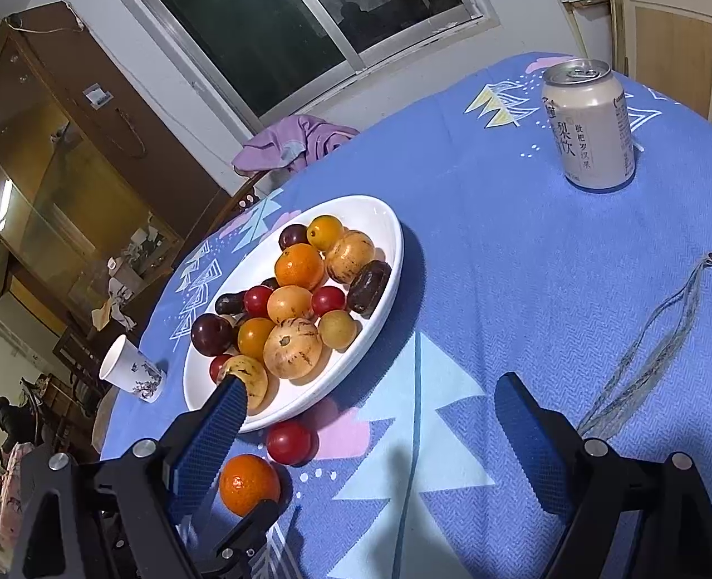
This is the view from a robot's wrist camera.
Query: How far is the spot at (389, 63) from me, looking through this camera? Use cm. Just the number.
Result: 113.0
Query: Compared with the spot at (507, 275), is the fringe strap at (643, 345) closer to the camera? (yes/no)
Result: yes
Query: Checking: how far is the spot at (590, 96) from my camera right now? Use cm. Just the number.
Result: 15.6
